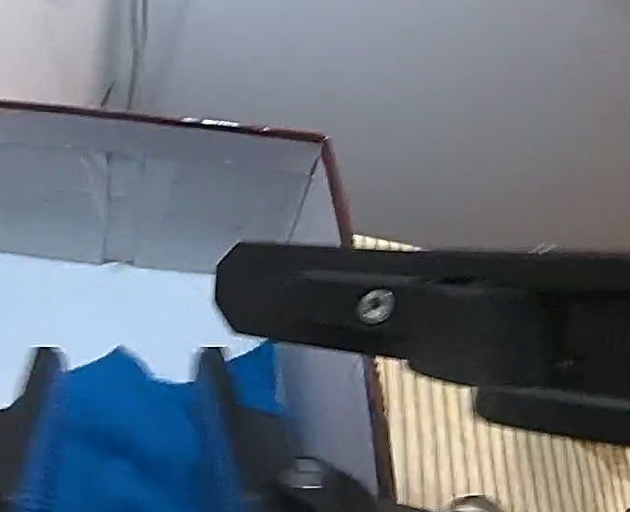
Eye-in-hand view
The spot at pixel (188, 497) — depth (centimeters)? 20.4
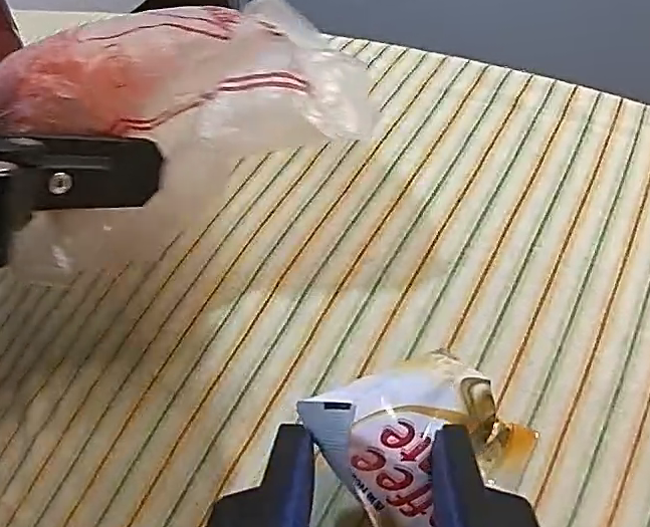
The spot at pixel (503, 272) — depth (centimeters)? 17.1
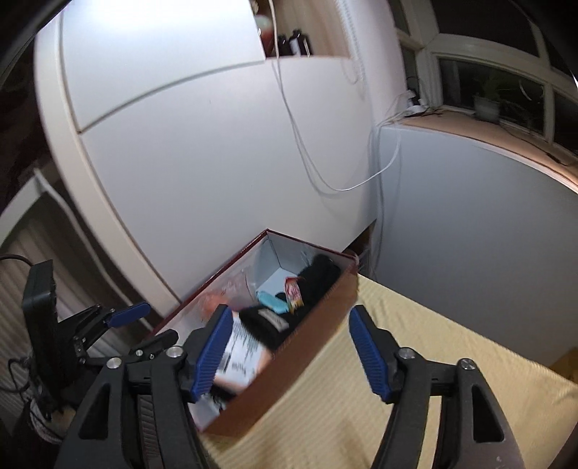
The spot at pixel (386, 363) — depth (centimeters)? 6.8
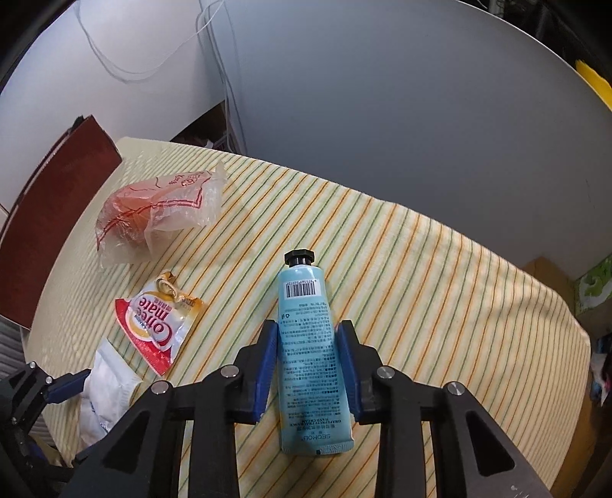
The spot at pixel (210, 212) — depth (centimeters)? 12.1
